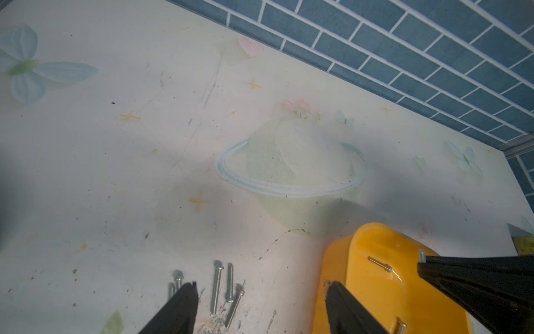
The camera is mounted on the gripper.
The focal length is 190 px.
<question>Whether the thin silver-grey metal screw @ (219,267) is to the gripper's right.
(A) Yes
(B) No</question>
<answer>B</answer>
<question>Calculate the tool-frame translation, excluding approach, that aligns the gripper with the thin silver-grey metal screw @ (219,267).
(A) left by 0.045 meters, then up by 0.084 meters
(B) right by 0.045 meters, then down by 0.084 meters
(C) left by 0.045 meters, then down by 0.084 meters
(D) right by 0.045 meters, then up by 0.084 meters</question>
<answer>C</answer>
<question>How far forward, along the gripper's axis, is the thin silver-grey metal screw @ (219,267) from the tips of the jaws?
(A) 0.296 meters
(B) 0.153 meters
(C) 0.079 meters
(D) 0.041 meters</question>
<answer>C</answer>
